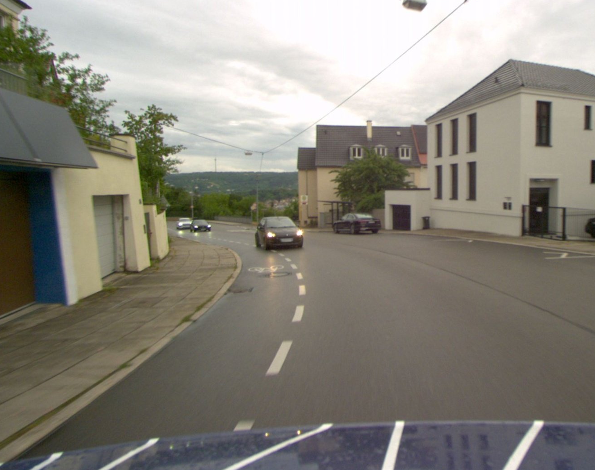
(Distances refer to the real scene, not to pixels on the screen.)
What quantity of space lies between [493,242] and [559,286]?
34.4 ft

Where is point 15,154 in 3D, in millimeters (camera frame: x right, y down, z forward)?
(-3585, -1101, 6636)

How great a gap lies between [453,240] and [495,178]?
15.2 feet

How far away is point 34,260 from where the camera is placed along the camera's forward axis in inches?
326

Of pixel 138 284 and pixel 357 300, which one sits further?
pixel 138 284

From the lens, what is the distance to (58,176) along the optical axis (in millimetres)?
7774

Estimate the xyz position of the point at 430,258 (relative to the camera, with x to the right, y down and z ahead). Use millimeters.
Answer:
(4427, 788, 12824)

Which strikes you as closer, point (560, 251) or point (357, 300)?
point (357, 300)

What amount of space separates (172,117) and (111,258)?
8930mm

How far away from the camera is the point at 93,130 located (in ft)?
52.2

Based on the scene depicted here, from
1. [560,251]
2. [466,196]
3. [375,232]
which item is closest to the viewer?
[560,251]

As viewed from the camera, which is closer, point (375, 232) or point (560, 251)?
point (560, 251)

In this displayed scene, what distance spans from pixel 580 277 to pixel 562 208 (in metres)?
13.1

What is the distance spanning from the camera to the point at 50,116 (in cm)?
806

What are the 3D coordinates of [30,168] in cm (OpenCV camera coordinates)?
(-348, -95, 678)

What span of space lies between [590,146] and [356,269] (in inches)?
658

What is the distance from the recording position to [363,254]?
15.4 metres

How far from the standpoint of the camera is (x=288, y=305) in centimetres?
801

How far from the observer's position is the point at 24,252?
817 centimetres

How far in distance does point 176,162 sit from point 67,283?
10638mm

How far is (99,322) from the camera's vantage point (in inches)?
307

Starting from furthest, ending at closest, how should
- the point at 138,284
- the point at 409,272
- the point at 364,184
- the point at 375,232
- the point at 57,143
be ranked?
the point at 364,184 > the point at 375,232 > the point at 138,284 > the point at 409,272 > the point at 57,143

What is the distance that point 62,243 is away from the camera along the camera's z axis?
8.54 meters
